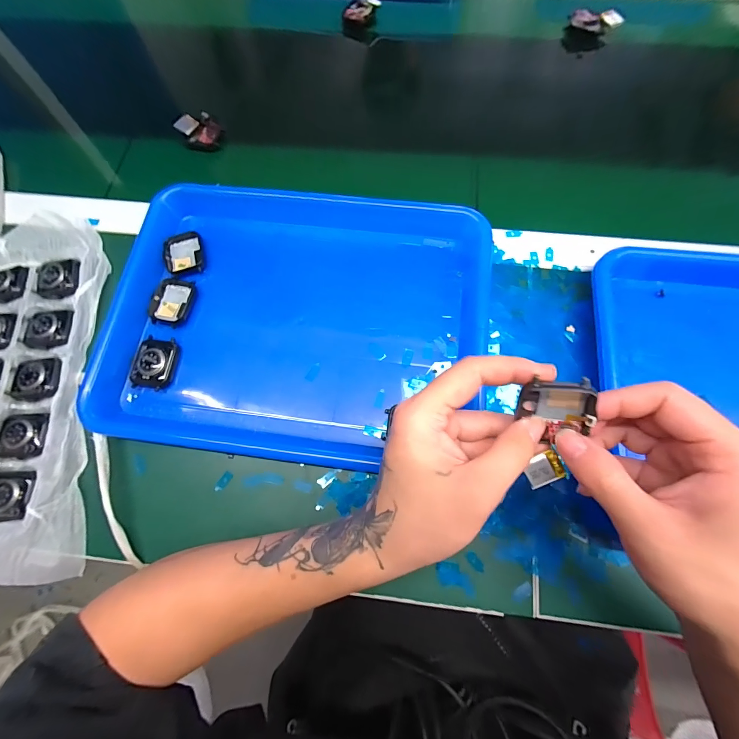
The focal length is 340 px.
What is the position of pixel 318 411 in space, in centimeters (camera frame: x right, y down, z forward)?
(-4.5, 3.7, 29.6)

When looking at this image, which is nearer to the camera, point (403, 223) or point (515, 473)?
point (515, 473)

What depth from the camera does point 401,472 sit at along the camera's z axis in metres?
0.18

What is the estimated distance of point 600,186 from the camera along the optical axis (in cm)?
137.8

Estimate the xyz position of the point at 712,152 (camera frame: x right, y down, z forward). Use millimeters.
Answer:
(1017, -644, 1000)

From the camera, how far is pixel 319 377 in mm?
304

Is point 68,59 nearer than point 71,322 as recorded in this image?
No

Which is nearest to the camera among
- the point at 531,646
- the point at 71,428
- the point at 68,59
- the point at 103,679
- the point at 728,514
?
the point at 728,514

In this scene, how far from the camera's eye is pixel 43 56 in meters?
0.72

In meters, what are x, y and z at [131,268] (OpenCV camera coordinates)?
(-0.219, -0.093, 0.310)

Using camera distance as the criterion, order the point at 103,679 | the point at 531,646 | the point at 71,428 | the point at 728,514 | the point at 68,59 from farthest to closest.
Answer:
1. the point at 68,59
2. the point at 531,646
3. the point at 71,428
4. the point at 103,679
5. the point at 728,514

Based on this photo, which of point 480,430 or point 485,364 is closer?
point 485,364

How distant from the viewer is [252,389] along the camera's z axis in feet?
1.00

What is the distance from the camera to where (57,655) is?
0.20 metres

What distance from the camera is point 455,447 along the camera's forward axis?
179mm

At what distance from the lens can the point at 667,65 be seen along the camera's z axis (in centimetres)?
103.1

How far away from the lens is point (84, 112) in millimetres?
816

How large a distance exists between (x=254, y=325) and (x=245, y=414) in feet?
0.28

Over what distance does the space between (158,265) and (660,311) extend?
47.1 centimetres

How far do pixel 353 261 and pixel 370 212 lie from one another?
0.06 m

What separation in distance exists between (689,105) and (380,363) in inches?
55.93

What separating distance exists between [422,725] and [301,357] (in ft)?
1.07

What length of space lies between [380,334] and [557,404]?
167mm
